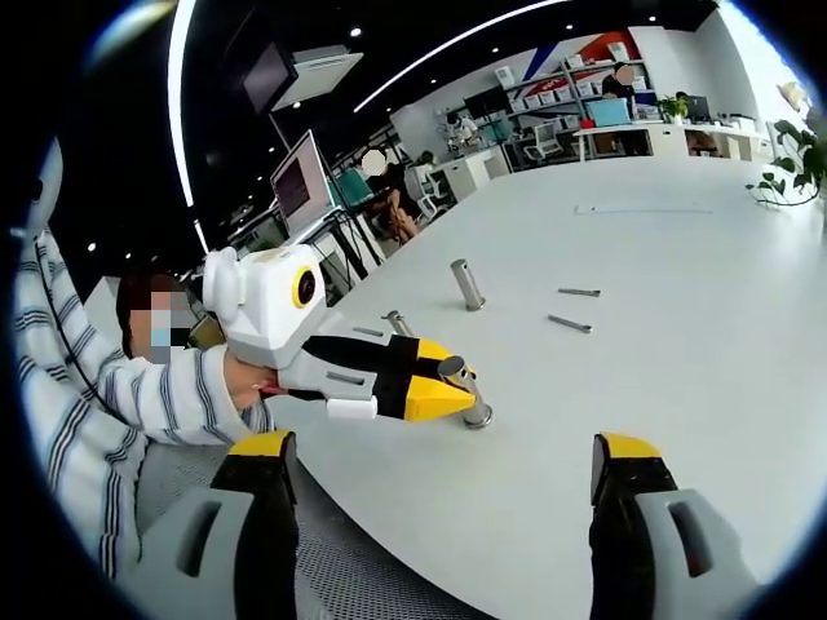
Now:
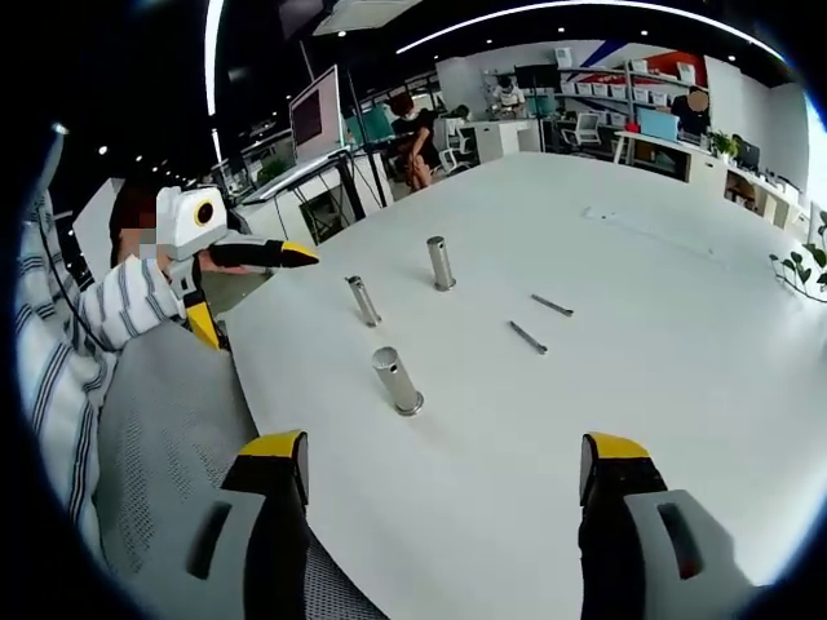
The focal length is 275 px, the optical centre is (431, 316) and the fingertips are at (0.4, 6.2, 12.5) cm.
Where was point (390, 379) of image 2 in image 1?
[463, 384]
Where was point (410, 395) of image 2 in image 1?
[479, 408]
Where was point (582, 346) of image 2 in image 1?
[618, 316]
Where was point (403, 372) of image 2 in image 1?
[472, 383]
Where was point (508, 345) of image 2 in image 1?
[553, 335]
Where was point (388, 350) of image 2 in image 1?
[455, 358]
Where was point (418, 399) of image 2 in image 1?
[486, 411]
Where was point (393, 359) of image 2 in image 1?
[461, 365]
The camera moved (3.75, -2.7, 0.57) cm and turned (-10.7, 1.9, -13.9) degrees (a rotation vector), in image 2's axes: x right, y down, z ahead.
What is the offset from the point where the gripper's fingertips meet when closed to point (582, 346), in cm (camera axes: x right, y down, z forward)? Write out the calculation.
In image 1: (618, 316)
Lens distortion: too large to triangulate
Depth ≈ 22.5 cm
Right of the camera ≈ 13.8 cm
Down from the camera ≈ 2.8 cm
Offset = (right, down, depth) - fingertips = (13.8, 2.8, 22.5) - (0.4, 6.2, 12.5) = (13.4, -3.4, 10.0) cm
Is that point where the fingertips would close? no
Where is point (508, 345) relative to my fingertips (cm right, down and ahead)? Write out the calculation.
In image 1: (553, 335)
Lens distortion: too large to triangulate
Depth ≈ 24.8 cm
Right of the camera ≈ 7.1 cm
Down from the camera ≈ 2.7 cm
Offset = (right, down, depth) - fingertips = (7.1, 2.7, 24.8) - (0.4, 6.2, 12.5) = (6.7, -3.5, 12.3) cm
Is that point where the fingertips would close? no
